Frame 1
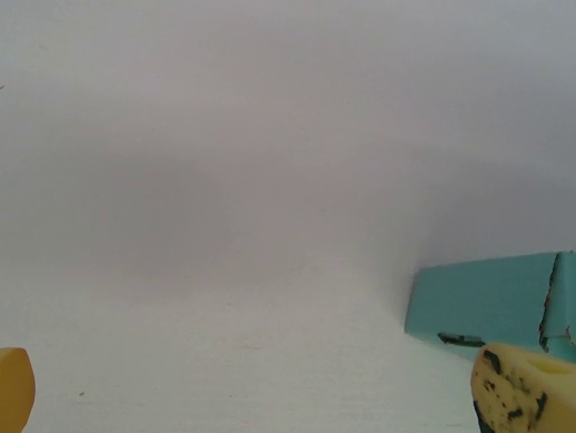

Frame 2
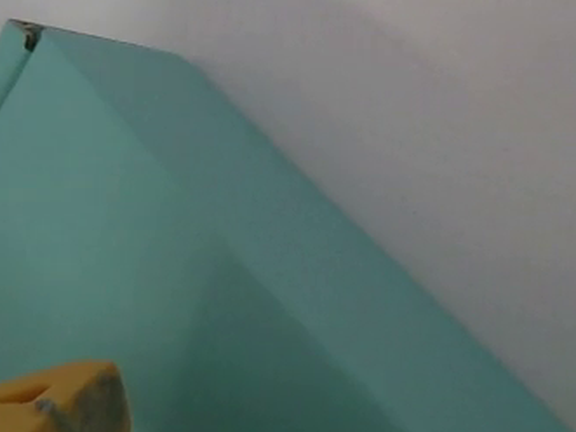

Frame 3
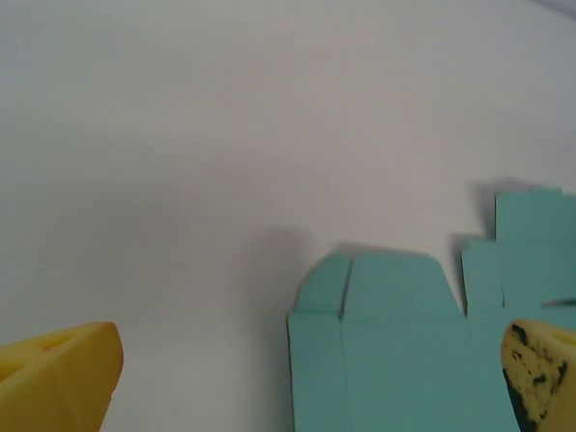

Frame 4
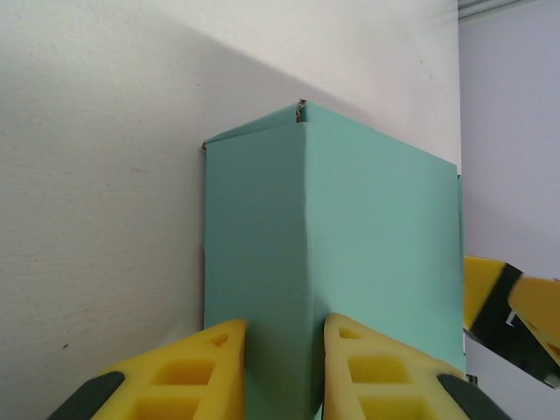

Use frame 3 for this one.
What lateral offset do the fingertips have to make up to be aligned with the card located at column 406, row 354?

Right by 55 mm

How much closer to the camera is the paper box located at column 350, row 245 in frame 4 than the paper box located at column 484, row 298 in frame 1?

106 mm

